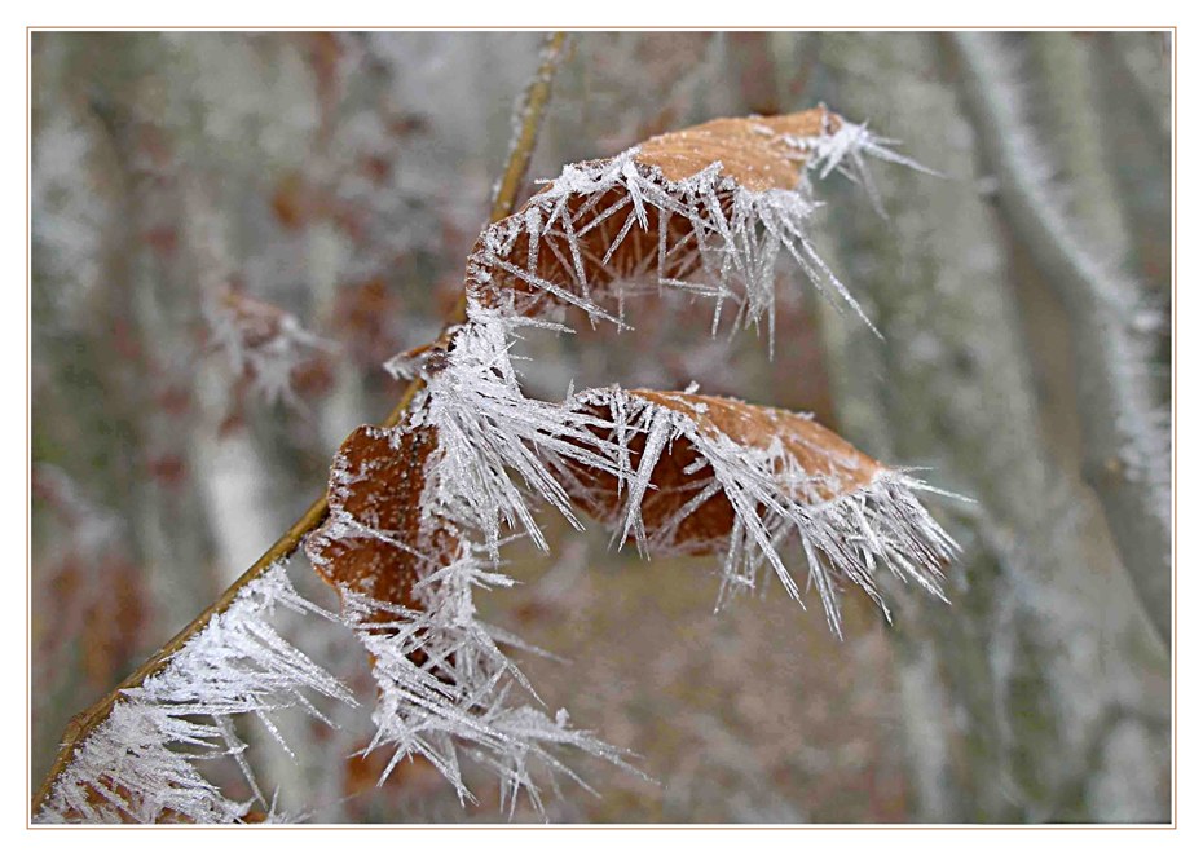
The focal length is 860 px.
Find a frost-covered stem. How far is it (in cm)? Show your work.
Position in the image: (317, 511)
Endpoints: (39, 808), (563, 32)
Apparent span = sqrt((563 - 39)^2 + (808 - 32)^2) = 936 px
Physical span: about 13.0 cm
Distance from the camera = focal length * physical span / apparent span = 860 * 13.0 / 936 = 11.9 cm
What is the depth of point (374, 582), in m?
0.113
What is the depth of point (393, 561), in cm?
11.5
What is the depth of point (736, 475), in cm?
11.0
